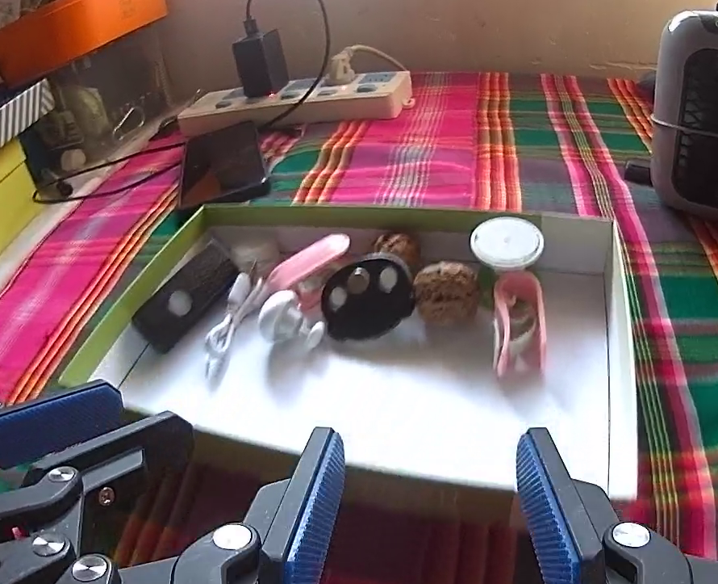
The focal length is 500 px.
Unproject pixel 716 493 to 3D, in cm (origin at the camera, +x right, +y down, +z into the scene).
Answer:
(13.2, 7.5, 13.9)

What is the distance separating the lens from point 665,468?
15.4 cm

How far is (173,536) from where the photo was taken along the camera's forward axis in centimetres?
17.5

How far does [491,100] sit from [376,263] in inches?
11.76

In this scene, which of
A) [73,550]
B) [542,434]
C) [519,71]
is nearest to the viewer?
[73,550]

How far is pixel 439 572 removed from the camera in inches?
5.83

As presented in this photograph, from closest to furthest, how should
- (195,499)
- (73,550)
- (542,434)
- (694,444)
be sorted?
(73,550) < (542,434) < (694,444) < (195,499)

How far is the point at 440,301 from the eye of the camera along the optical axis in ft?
0.715

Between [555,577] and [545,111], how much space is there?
0.431 meters

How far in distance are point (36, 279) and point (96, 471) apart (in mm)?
326

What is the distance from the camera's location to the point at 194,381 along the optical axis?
9.25 inches

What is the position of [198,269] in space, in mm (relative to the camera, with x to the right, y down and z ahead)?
(-89, -13, 263)

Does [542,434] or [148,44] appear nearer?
[542,434]

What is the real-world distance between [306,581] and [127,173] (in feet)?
1.640

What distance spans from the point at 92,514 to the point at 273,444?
0.069 meters

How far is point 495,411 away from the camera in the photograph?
7.53 inches

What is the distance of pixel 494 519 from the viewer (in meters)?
0.148

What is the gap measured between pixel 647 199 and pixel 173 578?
12.84 inches

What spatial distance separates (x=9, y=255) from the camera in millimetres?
415

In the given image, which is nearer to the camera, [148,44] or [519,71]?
[519,71]

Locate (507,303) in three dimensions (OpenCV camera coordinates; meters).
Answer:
(0.065, 0.005, 0.211)

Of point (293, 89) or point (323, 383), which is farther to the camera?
point (293, 89)

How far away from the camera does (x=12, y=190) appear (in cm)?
43.5
